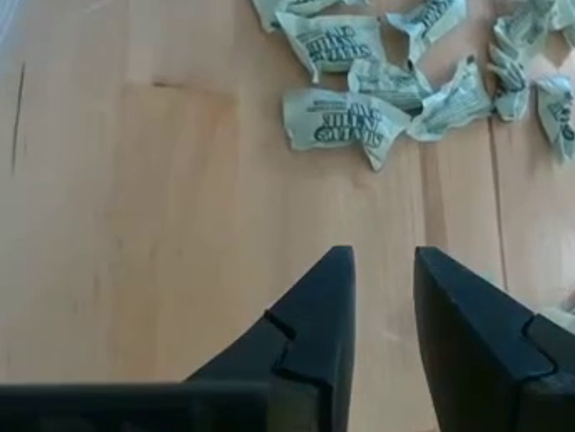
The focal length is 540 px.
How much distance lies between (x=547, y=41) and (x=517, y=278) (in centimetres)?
13.8

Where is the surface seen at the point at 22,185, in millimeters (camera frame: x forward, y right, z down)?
(195, -90, -11)

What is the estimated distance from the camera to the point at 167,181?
0.695ft

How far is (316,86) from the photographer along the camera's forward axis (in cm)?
23.7

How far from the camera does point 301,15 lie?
0.773ft

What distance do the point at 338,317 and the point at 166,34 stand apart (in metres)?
0.177

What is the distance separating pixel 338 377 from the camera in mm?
71

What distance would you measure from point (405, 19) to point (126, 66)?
0.129m

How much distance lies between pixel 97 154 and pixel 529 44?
0.735 ft

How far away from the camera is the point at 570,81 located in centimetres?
29.0

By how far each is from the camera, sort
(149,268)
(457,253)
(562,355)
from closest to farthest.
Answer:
(562,355) → (149,268) → (457,253)

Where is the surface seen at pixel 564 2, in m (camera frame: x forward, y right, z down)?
(0.274, 0.149, -0.115)

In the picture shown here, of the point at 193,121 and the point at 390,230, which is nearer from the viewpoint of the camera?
the point at 193,121

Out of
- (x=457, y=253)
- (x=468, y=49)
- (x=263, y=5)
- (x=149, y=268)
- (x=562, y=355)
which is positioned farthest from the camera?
(x=468, y=49)

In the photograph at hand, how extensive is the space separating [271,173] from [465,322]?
0.159 m

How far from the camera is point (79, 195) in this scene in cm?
20.1

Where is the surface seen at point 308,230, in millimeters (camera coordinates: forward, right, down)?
(228, 9, 6)

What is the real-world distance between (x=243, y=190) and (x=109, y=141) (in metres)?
0.053

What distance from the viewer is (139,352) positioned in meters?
0.200

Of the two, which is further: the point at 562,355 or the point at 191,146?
the point at 191,146

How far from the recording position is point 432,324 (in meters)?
0.090

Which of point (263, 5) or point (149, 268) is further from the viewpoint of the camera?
point (263, 5)

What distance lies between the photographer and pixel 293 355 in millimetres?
66
